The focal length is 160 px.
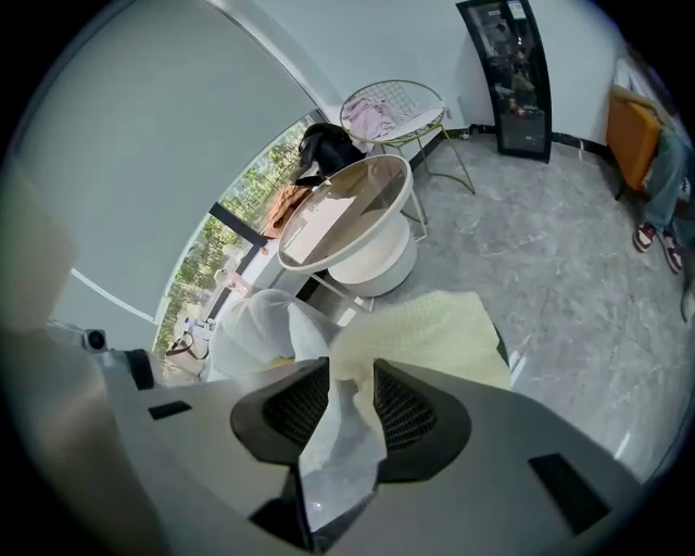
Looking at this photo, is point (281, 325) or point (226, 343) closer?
point (281, 325)

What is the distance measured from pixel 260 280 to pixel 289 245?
0.345 metres

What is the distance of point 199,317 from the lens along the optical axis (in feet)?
3.443

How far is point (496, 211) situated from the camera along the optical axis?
2.105 feet

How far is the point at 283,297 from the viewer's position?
62.8cm

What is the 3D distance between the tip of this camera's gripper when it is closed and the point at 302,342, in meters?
0.450

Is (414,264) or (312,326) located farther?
(414,264)

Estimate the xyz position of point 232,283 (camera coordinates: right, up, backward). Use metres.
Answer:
(-0.656, -0.020, -0.801)

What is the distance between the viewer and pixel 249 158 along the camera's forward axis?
699 mm

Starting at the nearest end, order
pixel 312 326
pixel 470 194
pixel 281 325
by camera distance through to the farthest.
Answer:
pixel 312 326
pixel 281 325
pixel 470 194

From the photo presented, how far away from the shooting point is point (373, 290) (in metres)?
0.717

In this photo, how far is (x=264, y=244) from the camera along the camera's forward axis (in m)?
1.005

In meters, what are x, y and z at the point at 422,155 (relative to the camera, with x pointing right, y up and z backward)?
(0.638, 1.094, -1.159)

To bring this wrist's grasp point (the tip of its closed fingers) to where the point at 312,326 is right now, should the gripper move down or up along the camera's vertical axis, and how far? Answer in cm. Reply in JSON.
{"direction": "down", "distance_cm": 9.7}

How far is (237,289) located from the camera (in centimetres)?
82.8

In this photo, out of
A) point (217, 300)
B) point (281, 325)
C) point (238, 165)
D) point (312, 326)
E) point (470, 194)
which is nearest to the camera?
point (312, 326)

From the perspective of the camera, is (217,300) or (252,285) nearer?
(252,285)

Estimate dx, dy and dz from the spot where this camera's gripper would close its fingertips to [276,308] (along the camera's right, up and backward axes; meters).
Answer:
(-0.281, -0.058, -0.495)

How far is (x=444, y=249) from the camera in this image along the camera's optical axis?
72.3 centimetres

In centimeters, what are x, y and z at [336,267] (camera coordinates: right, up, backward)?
(-6.6, 6.0, -76.7)

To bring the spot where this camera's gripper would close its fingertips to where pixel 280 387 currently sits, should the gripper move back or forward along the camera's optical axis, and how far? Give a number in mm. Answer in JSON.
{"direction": "back", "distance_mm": 39}

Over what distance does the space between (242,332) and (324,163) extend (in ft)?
3.283

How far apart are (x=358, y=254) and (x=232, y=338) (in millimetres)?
763

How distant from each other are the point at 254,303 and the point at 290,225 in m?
0.402

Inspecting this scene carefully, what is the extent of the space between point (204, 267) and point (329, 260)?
1.384 m

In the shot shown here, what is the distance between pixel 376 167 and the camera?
24.28 inches

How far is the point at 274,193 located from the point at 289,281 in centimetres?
70.7
